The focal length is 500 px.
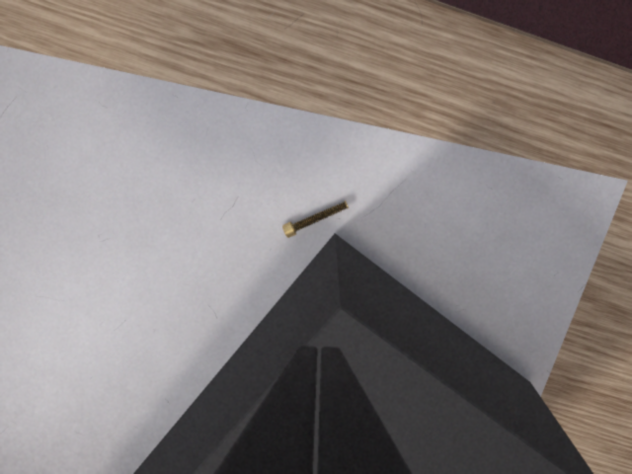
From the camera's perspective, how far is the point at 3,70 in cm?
24.7

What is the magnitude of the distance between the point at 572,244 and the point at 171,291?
8.80 inches

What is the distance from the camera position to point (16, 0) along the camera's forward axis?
0.780 feet

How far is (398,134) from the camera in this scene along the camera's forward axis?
254mm

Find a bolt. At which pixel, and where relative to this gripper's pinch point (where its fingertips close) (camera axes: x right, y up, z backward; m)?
(312, 219), offset (-0.002, 0.038, -0.150)

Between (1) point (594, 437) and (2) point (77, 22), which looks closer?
(2) point (77, 22)

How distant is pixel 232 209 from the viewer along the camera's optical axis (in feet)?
0.876

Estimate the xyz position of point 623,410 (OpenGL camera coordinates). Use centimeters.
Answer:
(18.7, -10.5, -30.2)

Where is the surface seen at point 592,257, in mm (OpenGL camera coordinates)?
(152, -11, -273)

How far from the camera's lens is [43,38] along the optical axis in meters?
0.243

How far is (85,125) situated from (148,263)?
79 millimetres

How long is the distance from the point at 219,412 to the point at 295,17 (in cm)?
19.1

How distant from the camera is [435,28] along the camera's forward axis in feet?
0.784

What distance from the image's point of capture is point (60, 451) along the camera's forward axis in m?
0.316

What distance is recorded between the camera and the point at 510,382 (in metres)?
0.261

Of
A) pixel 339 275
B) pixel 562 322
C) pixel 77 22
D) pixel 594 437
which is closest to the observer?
pixel 339 275

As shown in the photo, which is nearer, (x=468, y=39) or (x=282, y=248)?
(x=468, y=39)
